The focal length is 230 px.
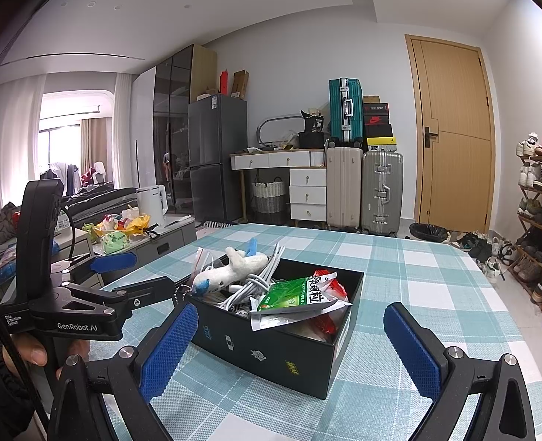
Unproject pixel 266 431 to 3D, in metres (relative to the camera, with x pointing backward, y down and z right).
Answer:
(-0.120, 0.164, -0.009)

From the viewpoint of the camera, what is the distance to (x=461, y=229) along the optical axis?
1779 mm

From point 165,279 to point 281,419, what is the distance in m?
0.151

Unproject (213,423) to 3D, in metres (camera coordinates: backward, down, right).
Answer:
(-0.127, 0.164, -0.054)

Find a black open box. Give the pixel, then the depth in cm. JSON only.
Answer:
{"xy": [280, 346], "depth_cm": 15.2}

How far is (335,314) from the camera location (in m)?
0.198

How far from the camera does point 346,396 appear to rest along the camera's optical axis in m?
0.146

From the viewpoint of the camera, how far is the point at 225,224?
2.447m

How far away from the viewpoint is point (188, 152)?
8.559 ft

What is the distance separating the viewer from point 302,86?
2176 mm

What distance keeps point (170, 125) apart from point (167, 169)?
0.611 meters

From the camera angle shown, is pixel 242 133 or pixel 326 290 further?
pixel 242 133

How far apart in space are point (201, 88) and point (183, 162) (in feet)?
3.232

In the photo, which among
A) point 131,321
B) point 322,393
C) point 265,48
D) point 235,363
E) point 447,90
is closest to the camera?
point 322,393

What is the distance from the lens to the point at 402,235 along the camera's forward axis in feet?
5.816

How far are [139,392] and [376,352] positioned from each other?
234 millimetres

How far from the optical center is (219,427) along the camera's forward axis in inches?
4.82

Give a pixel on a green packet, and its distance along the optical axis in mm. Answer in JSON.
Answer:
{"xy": [299, 292], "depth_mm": 174}

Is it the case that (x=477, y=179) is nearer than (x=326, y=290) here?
No
